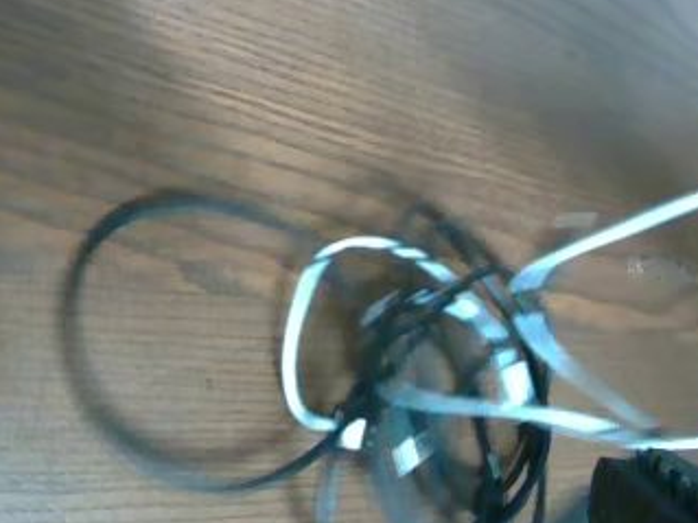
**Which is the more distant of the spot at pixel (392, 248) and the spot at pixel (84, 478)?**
spot at pixel (392, 248)

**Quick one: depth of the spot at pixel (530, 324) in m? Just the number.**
0.404

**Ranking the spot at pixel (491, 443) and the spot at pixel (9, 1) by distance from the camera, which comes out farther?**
spot at pixel (491, 443)

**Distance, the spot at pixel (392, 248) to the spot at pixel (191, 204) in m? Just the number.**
0.108

